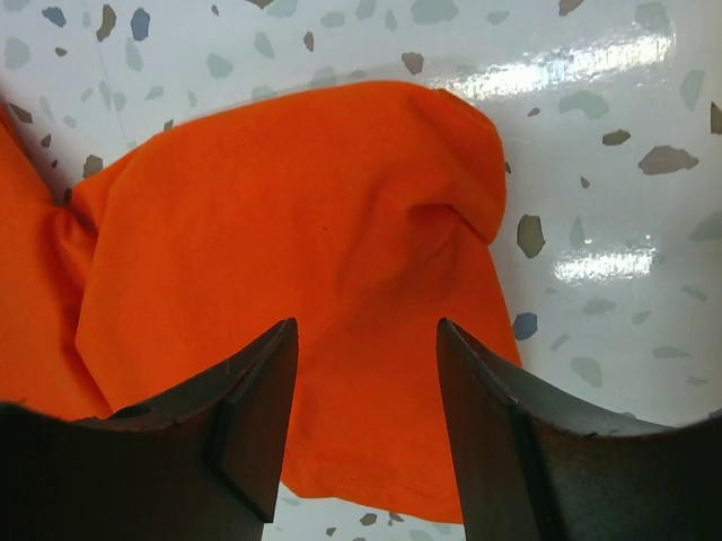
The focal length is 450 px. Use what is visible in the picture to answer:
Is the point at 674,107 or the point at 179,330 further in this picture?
the point at 179,330

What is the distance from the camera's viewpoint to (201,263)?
0.23 m

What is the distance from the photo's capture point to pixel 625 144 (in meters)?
0.18

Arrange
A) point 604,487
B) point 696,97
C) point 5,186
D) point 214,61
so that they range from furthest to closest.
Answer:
point 5,186 → point 214,61 → point 696,97 → point 604,487

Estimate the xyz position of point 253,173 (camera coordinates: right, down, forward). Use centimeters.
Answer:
(-5.7, -5.1, 21.7)

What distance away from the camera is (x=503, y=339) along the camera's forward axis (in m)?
0.21

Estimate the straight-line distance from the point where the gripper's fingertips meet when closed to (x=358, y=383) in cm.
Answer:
10.2

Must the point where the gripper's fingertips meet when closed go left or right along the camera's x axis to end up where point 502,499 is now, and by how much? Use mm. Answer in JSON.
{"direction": "right", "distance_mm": 25}

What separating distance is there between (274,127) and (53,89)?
0.512 feet

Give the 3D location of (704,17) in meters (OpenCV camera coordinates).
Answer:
(0.126, -0.098, 0.165)

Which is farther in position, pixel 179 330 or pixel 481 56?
pixel 179 330

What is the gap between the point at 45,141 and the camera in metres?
0.27

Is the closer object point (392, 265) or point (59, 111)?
point (392, 265)

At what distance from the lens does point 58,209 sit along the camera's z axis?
9.92 inches

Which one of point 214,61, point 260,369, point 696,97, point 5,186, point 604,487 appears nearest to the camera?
point 604,487

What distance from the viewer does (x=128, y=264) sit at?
0.24 m

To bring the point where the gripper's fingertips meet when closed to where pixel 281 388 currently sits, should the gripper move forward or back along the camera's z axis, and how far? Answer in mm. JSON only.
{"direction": "back", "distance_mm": 30}

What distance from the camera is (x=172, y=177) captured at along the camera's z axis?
8.88 inches

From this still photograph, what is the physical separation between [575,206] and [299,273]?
5.23 inches

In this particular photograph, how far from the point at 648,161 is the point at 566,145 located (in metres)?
0.03

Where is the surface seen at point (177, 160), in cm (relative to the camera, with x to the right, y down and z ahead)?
(-9.7, -5.9, 22.4)

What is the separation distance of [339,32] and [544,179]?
0.12m

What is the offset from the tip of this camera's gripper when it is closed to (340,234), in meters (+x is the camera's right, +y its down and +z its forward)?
(-0.012, -0.037, 0.051)

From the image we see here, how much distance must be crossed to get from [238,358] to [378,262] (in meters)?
0.10

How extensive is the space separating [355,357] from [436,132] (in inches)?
4.76

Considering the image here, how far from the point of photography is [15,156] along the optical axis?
0.25 m

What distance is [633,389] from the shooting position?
213 mm
